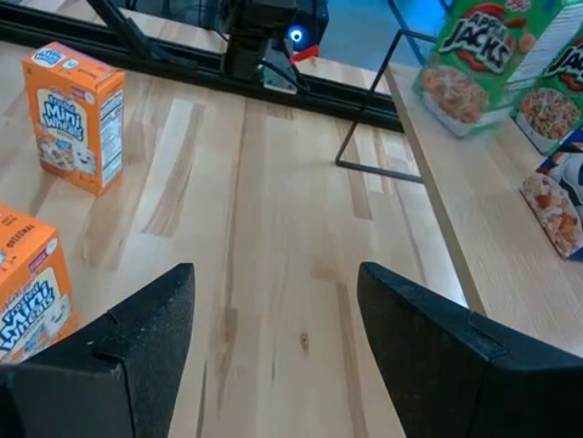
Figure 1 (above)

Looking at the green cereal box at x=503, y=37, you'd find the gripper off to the left in this shot.
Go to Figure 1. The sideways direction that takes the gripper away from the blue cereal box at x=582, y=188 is left.
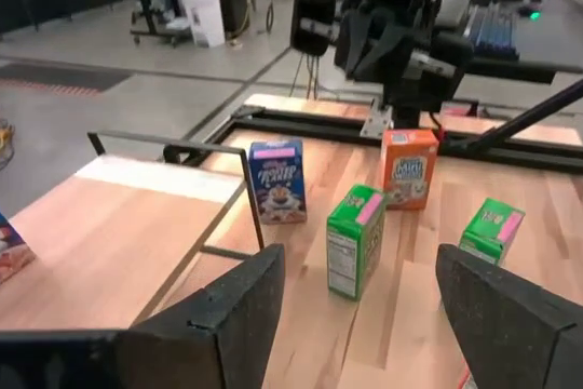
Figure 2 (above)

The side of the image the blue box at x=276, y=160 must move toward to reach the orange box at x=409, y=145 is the right.
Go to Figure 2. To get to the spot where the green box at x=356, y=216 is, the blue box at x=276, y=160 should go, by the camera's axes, 4.0 inches right, 2.7 inches down and 3.9 inches back.
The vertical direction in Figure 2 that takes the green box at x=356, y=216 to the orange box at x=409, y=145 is up.
